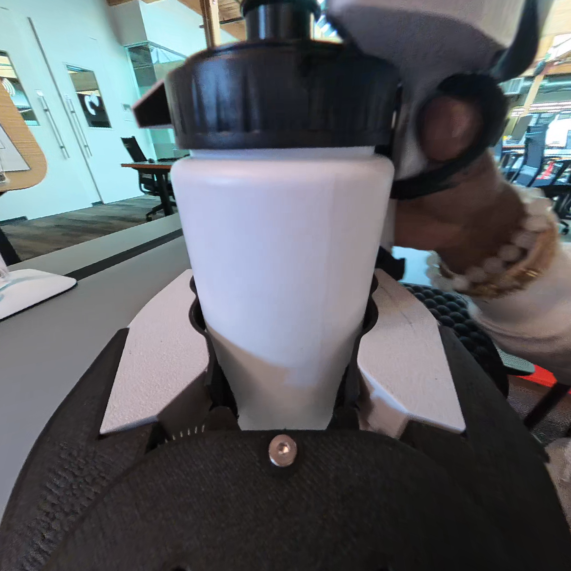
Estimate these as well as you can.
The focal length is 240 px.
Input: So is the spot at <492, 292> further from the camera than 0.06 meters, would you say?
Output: yes
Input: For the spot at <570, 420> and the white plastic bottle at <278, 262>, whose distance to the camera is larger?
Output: The spot at <570, 420> is farther.
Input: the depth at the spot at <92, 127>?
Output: The depth is 4.01 meters.
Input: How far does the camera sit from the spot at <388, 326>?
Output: About 0.09 meters.
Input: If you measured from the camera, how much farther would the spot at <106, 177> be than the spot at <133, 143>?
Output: The spot at <106, 177> is farther by 1.46 meters.
